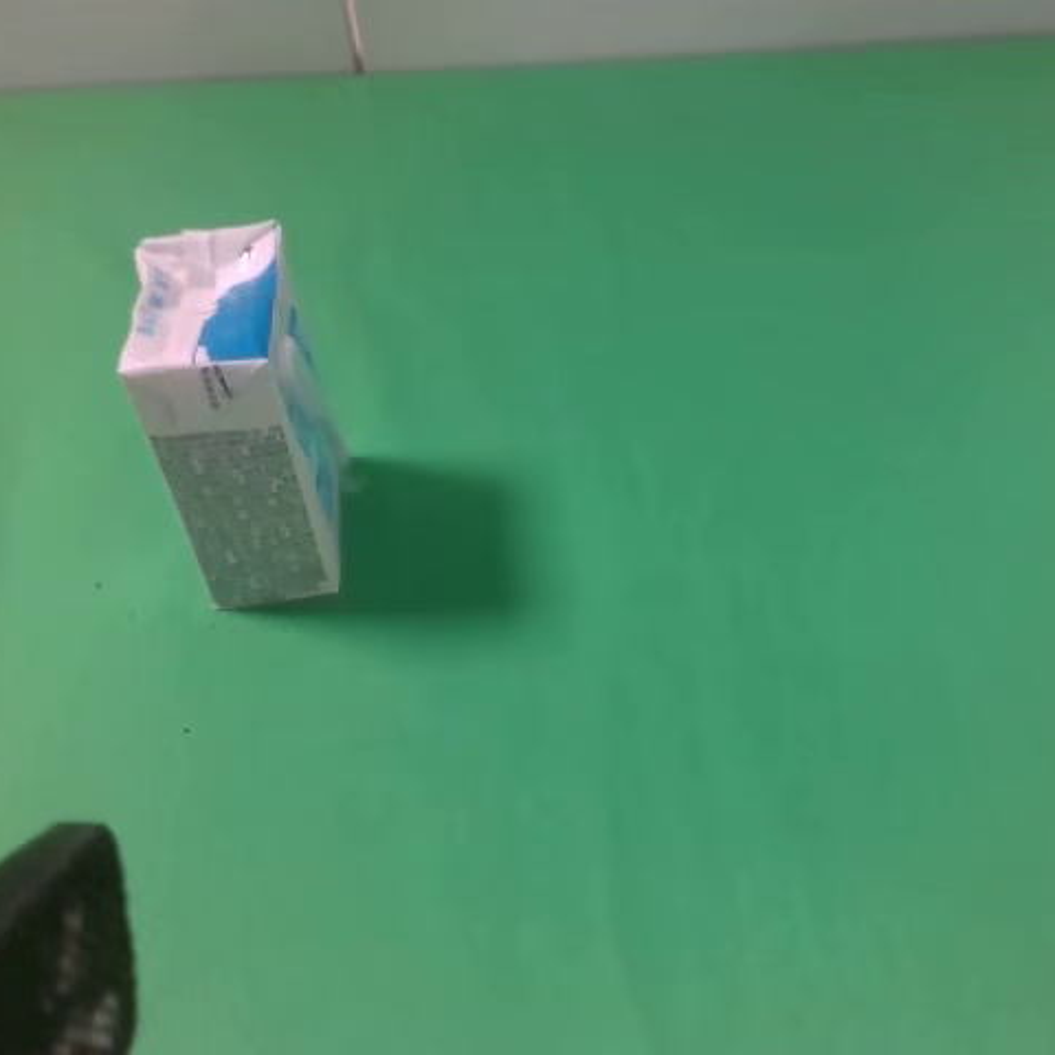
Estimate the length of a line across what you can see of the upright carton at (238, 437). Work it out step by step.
Physical size ≈ 12.1 cm
Edges: (180, 233), (286, 601)
Size in pixels = sqrt((286 - 180)^2 + (601 - 233)^2) = 383 px
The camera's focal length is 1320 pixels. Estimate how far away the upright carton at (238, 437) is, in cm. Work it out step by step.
Depth = focal length * physical size / size in pixels = 1320 * 12.1 / 383 = 41.7 cm
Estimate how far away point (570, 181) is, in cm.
59.4
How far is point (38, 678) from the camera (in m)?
0.42
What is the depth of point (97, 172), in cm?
60.9
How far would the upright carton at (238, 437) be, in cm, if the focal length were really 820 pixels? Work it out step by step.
Depth = focal length * physical size / size in pixels = 820 * 12.1 / 383 = 25.9 cm
